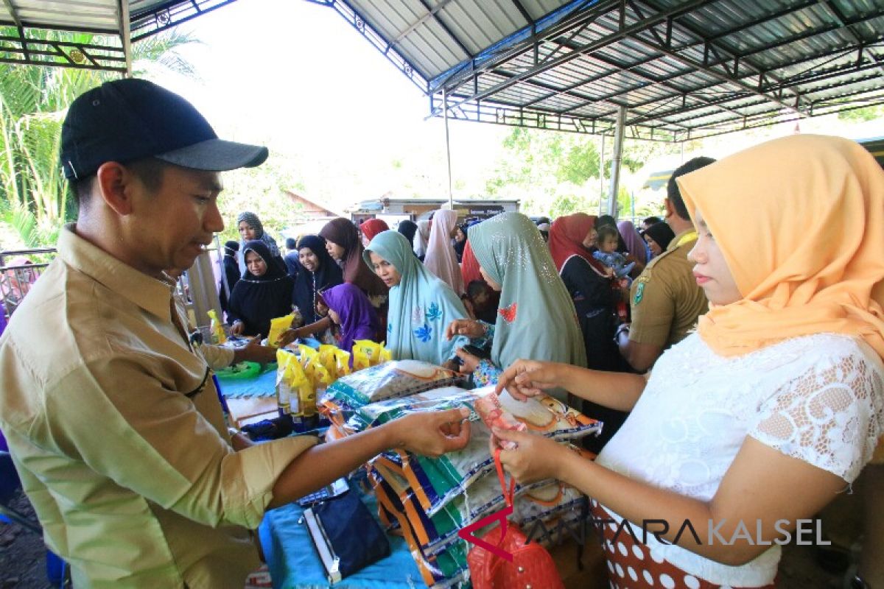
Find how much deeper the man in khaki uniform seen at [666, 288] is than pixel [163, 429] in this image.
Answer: Close to 0.76 metres.
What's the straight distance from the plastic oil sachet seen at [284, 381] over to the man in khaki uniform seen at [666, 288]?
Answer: The distance is about 1.16 metres.
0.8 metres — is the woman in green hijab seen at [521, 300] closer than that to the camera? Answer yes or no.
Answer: no
